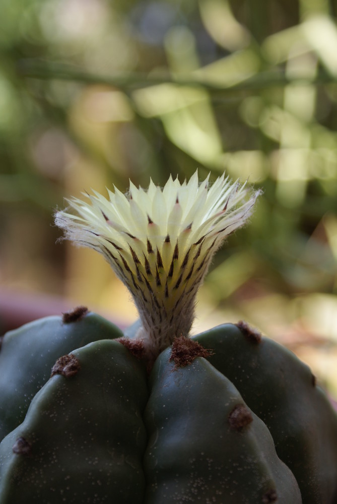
Prompt: So how far is the brown spiny areole at (186, 351) from the hairy flower tube at (159, 244) in centimetres? No need to be exact. Just the number.
Response: 2

